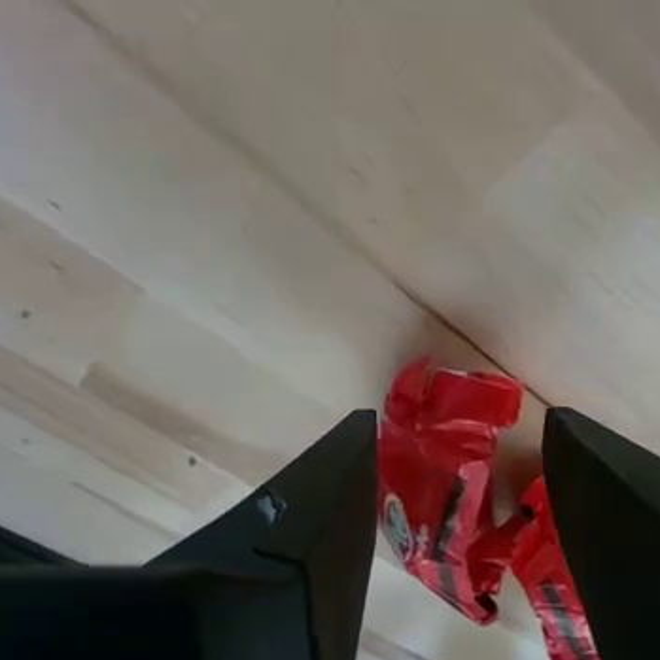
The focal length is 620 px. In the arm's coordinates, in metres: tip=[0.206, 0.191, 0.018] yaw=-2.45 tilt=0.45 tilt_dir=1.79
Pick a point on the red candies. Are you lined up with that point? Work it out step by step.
Red candies: at (451, 471)
Where the gripper would land: (479, 426)
Gap right in the picture ≈ -0.004 m
Gap up in the picture ≈ -0.007 m
Picture right, in the arm's axes = (cos(yaw), sin(yaw)) = (cos(-2.45), sin(-2.45)) = (-0.770, -0.638)
Picture up, in the arm's axes = (-sin(yaw), cos(yaw)) = (0.638, -0.770)
Move = gap right × picture right + gap up × picture up = -0.004 × (-0.770, -0.638) + (-0.007) × (0.638, -0.770) = (-0.001, 0.008) m
Target = tip + move = (0.206, 0.191) + (-0.001, 0.008) = (0.205, 0.199) m
Length of the move = √((-0.001)² + 0.008²) = 0.008 m
Lined up (within 0.02 m)? 0.008 < 0.02, so yes
